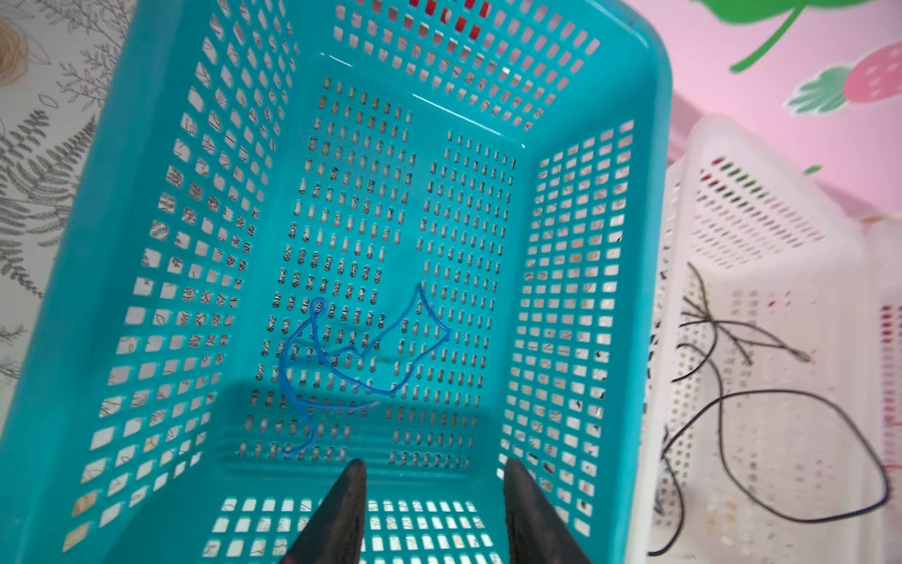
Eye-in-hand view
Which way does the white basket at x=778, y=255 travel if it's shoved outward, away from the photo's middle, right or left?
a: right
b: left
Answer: a
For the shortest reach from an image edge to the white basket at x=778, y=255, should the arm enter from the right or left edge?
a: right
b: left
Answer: a
